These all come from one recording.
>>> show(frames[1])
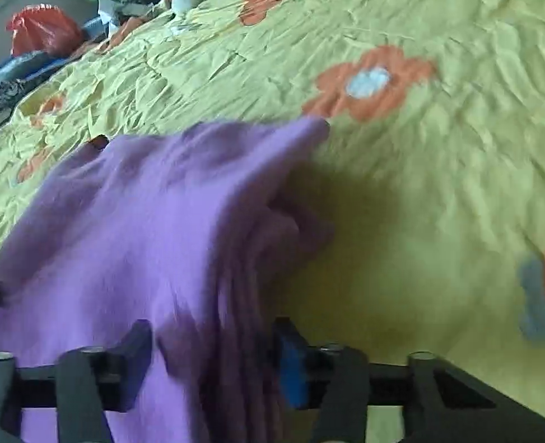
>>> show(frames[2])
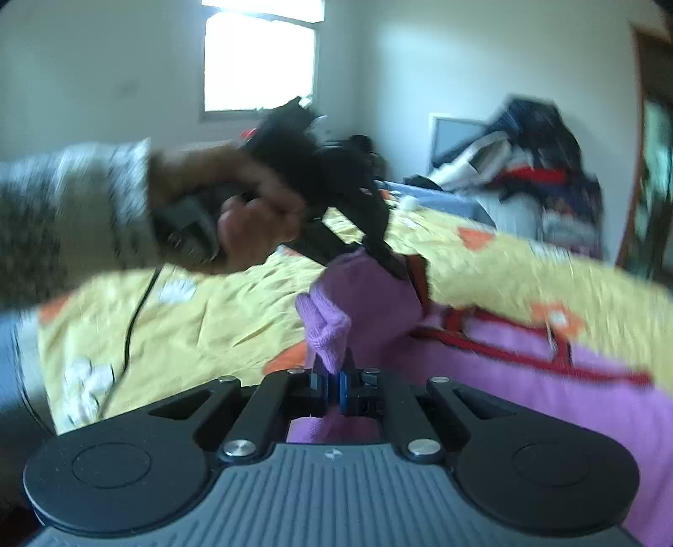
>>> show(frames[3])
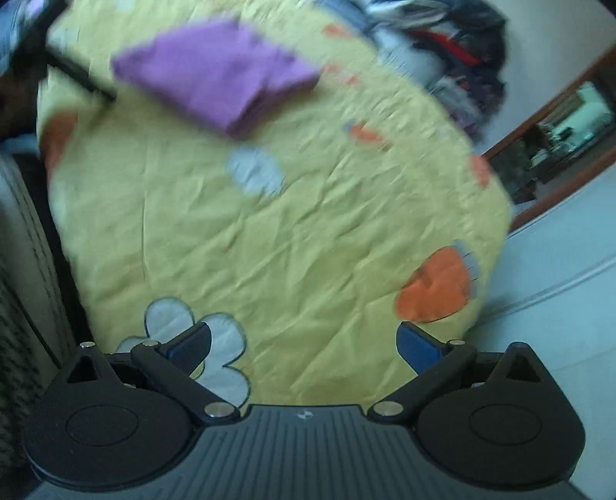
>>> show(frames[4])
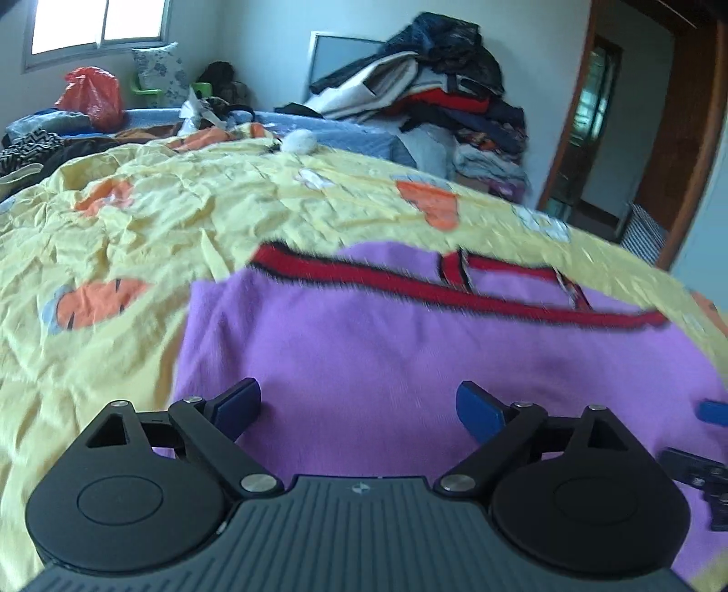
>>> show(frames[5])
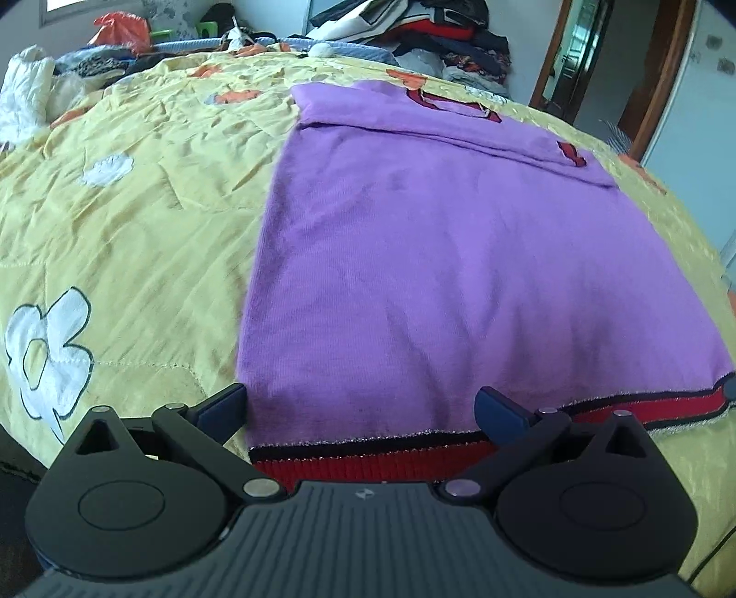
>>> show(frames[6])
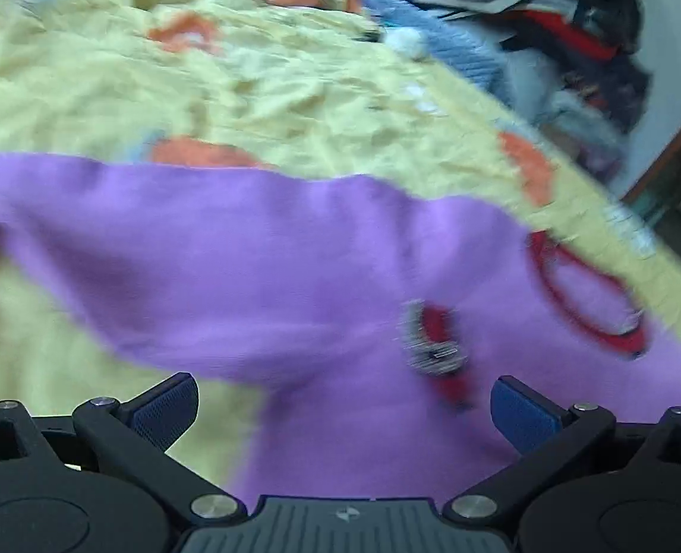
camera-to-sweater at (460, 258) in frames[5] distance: 8.7 inches
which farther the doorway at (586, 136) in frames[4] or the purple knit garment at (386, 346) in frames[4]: The doorway
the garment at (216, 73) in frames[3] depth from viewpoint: 13.2 inches
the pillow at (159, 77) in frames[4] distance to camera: 59.2 inches
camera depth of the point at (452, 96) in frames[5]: 21.9 inches
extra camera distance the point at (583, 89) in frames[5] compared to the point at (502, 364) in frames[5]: 103.2 inches
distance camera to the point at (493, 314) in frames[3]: 30.5 inches
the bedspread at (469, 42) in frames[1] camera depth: 11.2 inches
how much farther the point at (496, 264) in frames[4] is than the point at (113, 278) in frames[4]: 4.3 inches
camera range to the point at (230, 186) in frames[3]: 11.6 inches
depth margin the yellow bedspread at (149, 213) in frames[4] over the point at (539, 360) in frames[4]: 2.7 inches
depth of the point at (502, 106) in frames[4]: 61.2 inches
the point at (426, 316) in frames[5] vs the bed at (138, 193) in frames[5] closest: The point at (426, 316) in frames[5]
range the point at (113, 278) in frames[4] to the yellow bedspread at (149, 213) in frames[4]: 4.1 inches
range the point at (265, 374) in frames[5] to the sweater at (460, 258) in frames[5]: 5.7 inches
